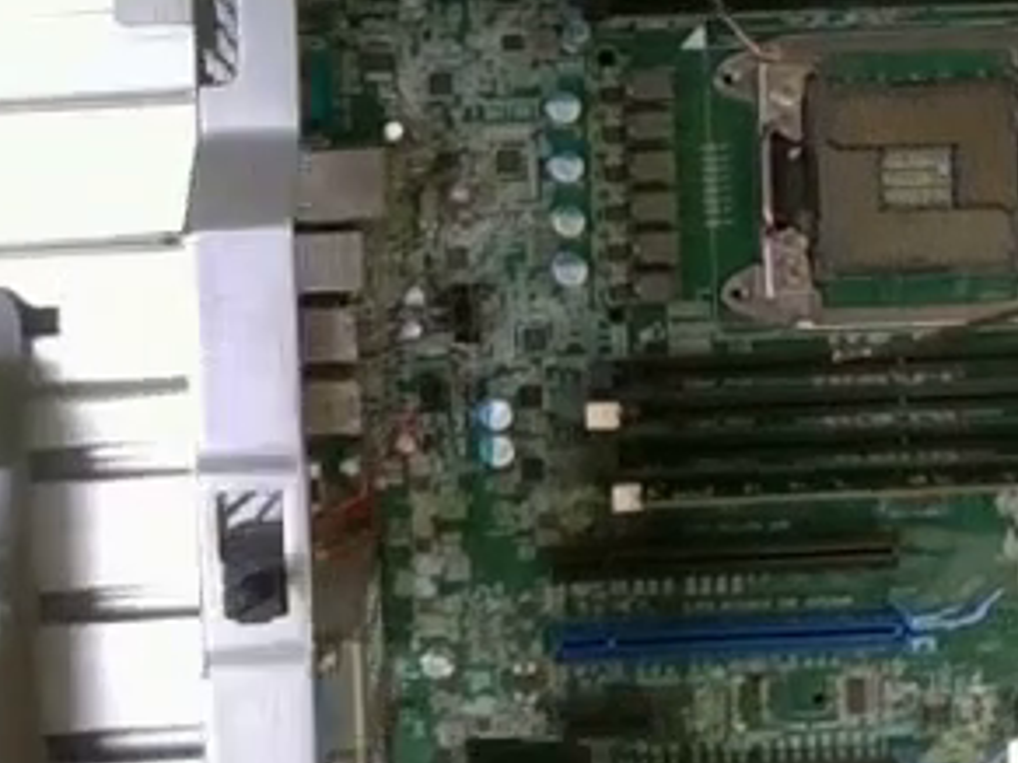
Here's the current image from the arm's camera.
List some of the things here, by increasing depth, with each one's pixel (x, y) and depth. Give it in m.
- blue expansion slot: [872, 628]; 0.350 m
- black memory slot: [624, 554]; 0.351 m

